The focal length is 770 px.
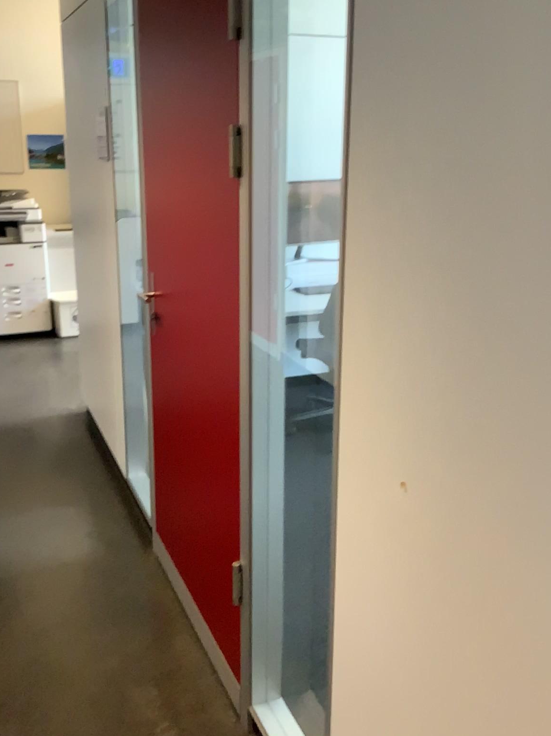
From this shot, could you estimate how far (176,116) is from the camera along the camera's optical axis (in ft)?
7.35

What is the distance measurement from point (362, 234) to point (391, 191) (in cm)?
12

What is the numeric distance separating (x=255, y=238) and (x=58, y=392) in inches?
126

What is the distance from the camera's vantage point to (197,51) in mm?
2042

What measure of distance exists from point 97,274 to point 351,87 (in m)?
2.34

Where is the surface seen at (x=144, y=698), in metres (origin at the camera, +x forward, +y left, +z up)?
(2.27, 0.38, -0.96)

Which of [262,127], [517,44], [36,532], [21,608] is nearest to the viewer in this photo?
[517,44]

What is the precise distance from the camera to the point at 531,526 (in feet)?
3.21

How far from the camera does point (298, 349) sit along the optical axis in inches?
78.7

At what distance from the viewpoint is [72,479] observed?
142 inches

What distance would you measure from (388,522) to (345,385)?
25cm

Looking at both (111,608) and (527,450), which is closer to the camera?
(527,450)

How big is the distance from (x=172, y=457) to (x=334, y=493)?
4.30 ft

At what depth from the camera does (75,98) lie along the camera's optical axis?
319 centimetres

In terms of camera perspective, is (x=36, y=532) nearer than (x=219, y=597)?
No

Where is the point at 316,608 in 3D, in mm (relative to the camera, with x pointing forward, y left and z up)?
(2705, -140, -828)

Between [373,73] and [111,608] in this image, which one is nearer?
[373,73]

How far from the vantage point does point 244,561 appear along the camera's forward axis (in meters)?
2.06

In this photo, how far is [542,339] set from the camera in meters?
0.92

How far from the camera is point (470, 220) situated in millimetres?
1017

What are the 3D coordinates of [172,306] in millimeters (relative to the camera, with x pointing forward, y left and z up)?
(2486, 336, 200)

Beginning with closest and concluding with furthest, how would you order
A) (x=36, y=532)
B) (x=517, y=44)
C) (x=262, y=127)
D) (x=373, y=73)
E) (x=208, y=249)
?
(x=517, y=44), (x=373, y=73), (x=262, y=127), (x=208, y=249), (x=36, y=532)

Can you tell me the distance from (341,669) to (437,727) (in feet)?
0.94
